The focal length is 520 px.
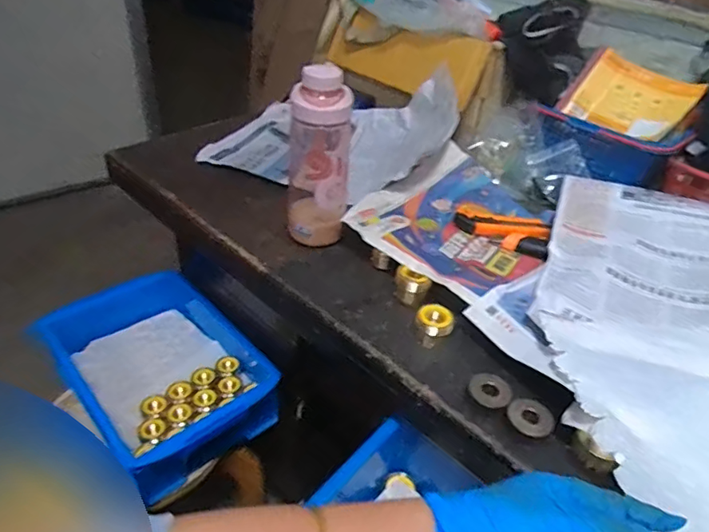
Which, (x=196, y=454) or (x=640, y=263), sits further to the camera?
(x=196, y=454)

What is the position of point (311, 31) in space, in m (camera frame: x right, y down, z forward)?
(-0.086, -0.469, 1.038)

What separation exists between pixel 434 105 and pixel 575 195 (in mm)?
266

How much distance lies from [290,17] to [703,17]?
699 mm

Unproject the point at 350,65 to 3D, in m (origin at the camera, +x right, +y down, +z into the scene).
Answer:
(-0.007, -0.375, 0.967)

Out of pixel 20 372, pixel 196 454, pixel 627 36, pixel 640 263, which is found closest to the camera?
pixel 640 263

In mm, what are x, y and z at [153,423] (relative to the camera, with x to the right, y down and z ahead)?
(-286, 225, 739)

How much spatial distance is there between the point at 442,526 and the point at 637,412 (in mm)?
213

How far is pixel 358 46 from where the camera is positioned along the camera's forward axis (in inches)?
36.29

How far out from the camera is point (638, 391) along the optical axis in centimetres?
44.3

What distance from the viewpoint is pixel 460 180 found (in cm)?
75.7

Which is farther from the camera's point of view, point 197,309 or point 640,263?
point 197,309

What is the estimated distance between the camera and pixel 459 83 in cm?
80.2

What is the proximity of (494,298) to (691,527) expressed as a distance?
25.3 cm

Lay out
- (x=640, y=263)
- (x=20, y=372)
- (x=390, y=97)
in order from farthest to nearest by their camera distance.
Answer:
(x=20, y=372) > (x=390, y=97) > (x=640, y=263)

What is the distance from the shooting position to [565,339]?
0.490 meters

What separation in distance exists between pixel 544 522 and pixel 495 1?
1.025 metres

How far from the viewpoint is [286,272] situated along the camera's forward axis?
2.056 feet

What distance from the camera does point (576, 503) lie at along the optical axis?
0.328 metres

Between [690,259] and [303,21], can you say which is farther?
[303,21]

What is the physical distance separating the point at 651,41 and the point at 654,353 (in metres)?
0.590

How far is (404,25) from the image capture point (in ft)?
2.837

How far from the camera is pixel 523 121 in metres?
0.856
